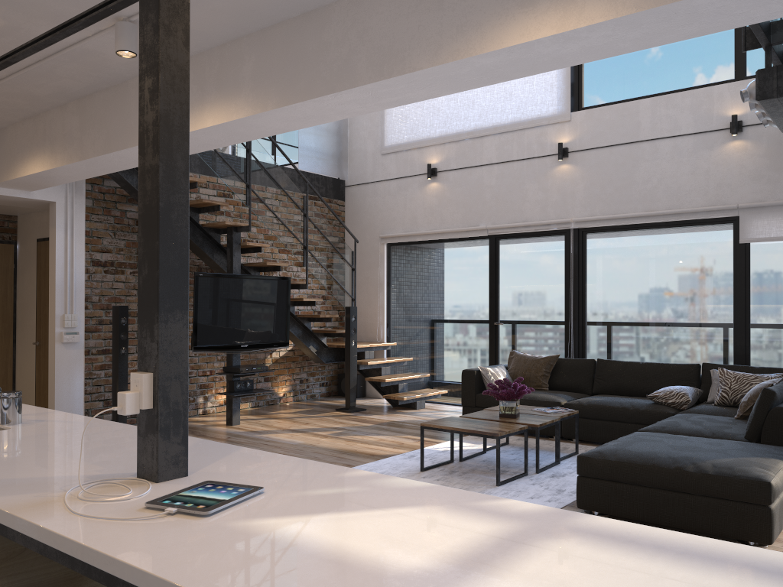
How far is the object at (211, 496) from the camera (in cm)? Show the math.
Opposite edges: (145, 505), (263, 489)
True span: about 29.2 cm
Span in the image = sqrt((263 - 145)^2 + (505 - 489)^2) = 119 px
Focal length: about 680 px
Distance = focal length * true span / span in the image = 680 * 29.2 / 119 = 166.9 cm
